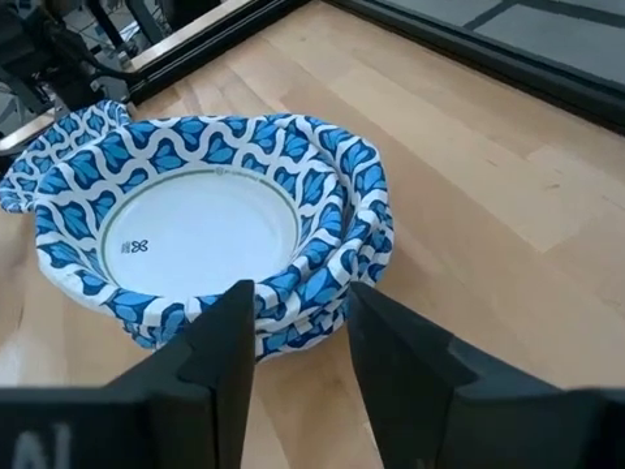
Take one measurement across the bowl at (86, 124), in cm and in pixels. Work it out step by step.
Physical size ≈ 18.5 cm
Opposite edges: (0, 204), (113, 102)
Size in the image = √((113 - 0)² + (204 - 102)²) = 152 px
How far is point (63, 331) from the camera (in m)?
0.368
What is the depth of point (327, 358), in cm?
25.7
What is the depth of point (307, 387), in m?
0.250
